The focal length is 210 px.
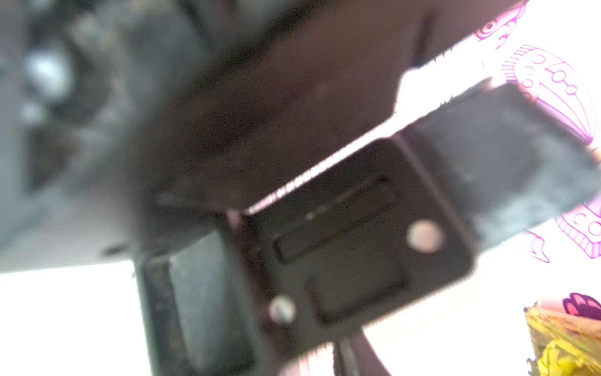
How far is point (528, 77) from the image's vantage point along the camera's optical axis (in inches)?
13.52

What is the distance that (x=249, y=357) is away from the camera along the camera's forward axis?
0.035 m

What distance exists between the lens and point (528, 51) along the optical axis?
0.341 meters

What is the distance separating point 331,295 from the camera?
0.111 ft

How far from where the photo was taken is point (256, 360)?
34 millimetres

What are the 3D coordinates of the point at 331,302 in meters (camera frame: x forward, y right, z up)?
(0.034, 0.006, -0.018)

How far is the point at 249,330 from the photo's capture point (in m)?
0.035

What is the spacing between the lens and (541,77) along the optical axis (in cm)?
33.5

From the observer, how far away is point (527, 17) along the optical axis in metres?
0.335

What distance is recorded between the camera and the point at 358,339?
0.068 meters
